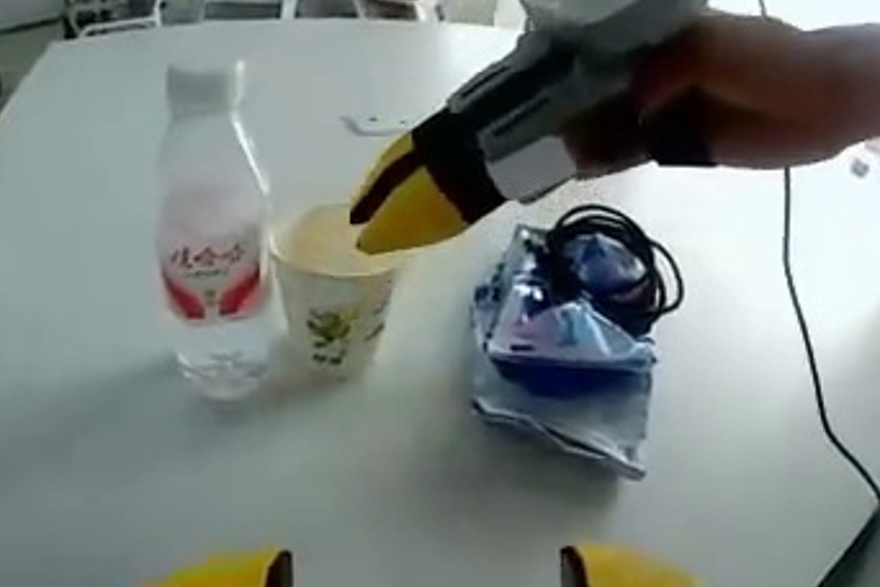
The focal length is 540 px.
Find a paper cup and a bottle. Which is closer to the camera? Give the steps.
Paper cup: at (335, 287), depth ≈ 25.1 cm
Bottle: at (214, 191), depth ≈ 20.0 cm
Comparison: 20.0 < 25.1
Closer: bottle
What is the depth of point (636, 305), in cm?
35.6
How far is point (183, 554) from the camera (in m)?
0.21
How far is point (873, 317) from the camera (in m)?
0.48
